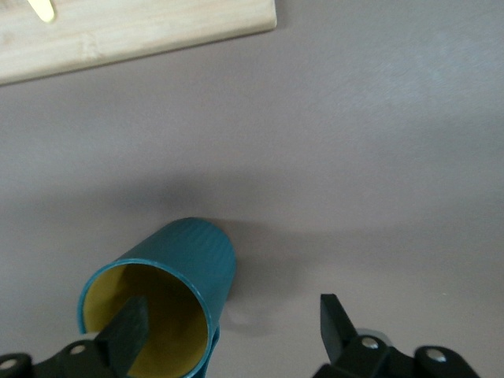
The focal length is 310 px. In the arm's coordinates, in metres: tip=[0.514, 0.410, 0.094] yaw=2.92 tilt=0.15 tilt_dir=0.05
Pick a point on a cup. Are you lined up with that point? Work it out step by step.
Cup: pixel (183, 267)
Where the gripper would land: (255, 246)
Offset right in the picture ≈ -0.032 m
Offset up in the picture ≈ 0.013 m (as if seen from straight overhead; perspective puts the point's pixel below the landing spot)
Picture right, in the arm's axes = (cos(yaw), sin(yaw)) = (cos(2.92), sin(2.92)) = (-0.976, 0.220)
Picture up, in the arm's axes = (-sin(yaw), cos(yaw)) = (-0.220, -0.976)
Move = offset right × picture right + offset up × picture up = -0.032 × (-0.976, 0.220) + 0.013 × (-0.220, -0.976) = (0.028, -0.020) m
New position = tip + move = (0.514, 0.410) + (0.028, -0.020) = (0.542, 0.390) m
Distance to move = √(0.028² + (-0.020)²) = 0.034 m
Lined up (within 0.02 m)? 0.034 ≥ 0.02, so no
